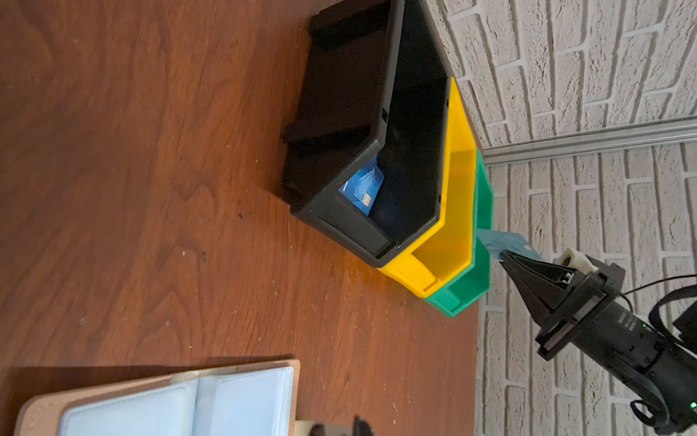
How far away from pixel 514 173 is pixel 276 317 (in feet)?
2.773

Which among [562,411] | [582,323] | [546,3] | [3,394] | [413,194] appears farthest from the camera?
[562,411]

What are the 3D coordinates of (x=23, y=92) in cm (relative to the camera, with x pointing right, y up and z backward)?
(-12.5, 4.5, -13.4)

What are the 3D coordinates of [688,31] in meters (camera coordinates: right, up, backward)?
(0.536, 0.274, -0.569)

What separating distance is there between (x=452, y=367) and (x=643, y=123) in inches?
25.84

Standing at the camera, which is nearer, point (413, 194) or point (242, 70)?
point (242, 70)

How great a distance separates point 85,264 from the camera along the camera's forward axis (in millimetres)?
147

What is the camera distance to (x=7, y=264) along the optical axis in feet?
0.415

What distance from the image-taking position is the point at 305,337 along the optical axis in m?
0.267

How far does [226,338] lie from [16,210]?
11.5 cm

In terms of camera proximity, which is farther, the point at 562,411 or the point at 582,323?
the point at 562,411

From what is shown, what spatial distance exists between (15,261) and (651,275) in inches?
37.26

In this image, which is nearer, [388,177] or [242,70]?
[242,70]

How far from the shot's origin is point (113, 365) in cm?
15.3

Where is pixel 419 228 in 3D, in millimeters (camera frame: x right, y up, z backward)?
(60, -9, -297)

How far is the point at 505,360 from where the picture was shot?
0.800m

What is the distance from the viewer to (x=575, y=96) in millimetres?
729

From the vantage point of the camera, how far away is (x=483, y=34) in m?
0.621

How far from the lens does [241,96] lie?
0.742ft

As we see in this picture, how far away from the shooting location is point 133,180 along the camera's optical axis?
0.544 ft

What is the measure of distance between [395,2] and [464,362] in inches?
24.18

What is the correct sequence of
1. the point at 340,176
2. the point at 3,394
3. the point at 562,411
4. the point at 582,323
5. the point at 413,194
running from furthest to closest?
1. the point at 562,411
2. the point at 582,323
3. the point at 413,194
4. the point at 340,176
5. the point at 3,394

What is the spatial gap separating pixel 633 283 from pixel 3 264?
94.0cm
